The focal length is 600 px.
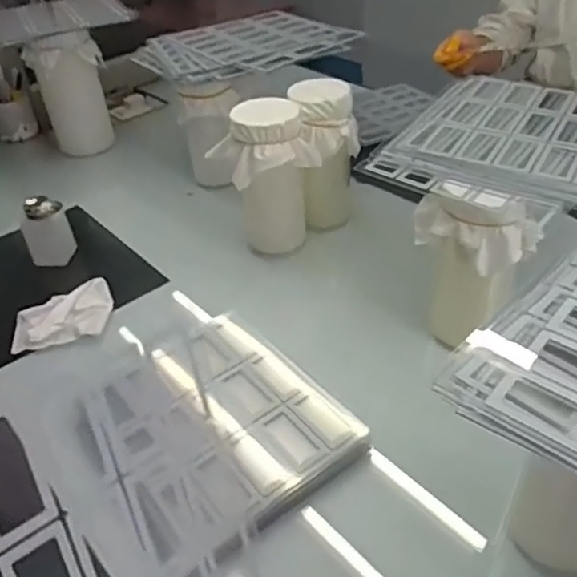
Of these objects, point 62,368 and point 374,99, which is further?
point 374,99

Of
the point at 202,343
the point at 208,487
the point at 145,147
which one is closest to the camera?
the point at 208,487

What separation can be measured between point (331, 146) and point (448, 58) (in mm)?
391

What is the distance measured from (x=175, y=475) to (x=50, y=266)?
505 mm

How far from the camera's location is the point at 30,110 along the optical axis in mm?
1408

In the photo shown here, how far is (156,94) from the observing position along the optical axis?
1.546 metres

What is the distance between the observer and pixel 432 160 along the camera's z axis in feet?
2.292

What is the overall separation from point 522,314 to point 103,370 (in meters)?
0.500

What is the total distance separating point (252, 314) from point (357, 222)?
0.774 feet

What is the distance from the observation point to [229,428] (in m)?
0.657

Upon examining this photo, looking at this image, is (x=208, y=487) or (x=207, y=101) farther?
(x=207, y=101)

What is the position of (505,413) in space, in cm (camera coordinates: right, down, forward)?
(13.1, 7.6, 36.4)

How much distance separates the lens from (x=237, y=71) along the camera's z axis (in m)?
0.982

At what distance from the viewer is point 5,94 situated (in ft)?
4.527

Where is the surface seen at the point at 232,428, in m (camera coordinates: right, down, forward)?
(-0.062, 0.153, 0.659)

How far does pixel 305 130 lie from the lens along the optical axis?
0.876 metres

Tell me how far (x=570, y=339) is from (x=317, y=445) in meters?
0.307

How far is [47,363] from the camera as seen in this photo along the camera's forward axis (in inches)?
29.16

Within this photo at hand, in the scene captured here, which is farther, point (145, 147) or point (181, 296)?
point (145, 147)

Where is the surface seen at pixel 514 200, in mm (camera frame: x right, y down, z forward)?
(237, -92, 630)

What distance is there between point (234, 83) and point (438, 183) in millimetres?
525

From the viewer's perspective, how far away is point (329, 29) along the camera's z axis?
1.106m

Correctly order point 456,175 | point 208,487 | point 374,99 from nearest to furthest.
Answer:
point 208,487 < point 456,175 < point 374,99
